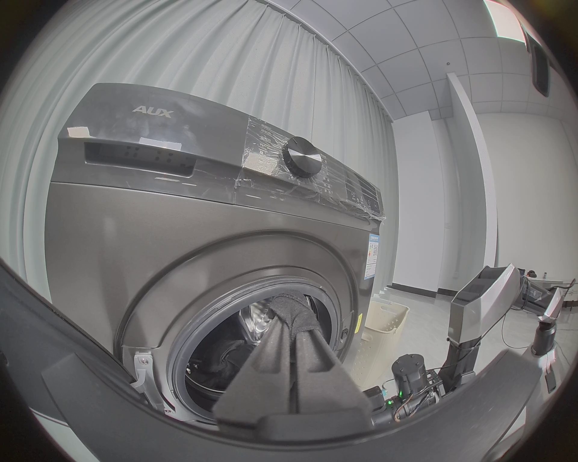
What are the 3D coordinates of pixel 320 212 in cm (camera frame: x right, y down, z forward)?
(4.9, -2.8, 24.2)

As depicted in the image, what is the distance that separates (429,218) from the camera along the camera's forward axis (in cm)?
184.0

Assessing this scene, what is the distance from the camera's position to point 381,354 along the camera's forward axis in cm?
49.5

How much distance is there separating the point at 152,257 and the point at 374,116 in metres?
2.729

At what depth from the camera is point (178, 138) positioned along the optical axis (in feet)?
0.396

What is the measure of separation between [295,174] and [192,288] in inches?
7.42

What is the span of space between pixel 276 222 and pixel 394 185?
262.0cm

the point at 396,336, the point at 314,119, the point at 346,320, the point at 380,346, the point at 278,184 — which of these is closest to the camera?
the point at 278,184

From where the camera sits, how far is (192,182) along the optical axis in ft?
0.454

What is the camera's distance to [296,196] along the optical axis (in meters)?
0.213

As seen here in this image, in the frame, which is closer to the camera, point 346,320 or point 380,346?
point 346,320

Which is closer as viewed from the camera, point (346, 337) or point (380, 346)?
point (346, 337)

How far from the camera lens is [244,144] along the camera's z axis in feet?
0.542

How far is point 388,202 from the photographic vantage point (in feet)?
6.229

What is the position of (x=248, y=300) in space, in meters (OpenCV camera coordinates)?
(-0.050, 0.088, 0.183)

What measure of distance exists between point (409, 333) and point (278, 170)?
1.531 m

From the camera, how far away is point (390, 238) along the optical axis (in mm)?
1998
